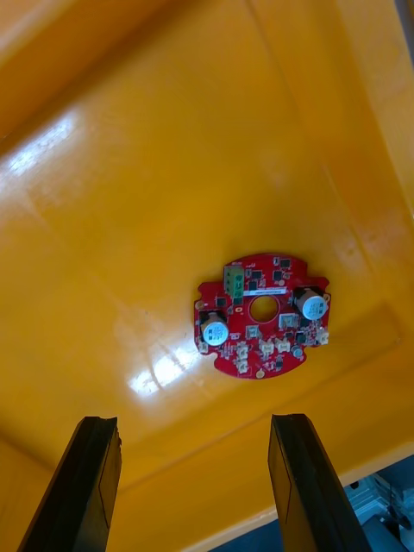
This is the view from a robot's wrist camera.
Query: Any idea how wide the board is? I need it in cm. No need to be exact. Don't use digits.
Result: nine centimetres
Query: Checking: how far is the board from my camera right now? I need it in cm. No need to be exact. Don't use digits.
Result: twenty-two centimetres
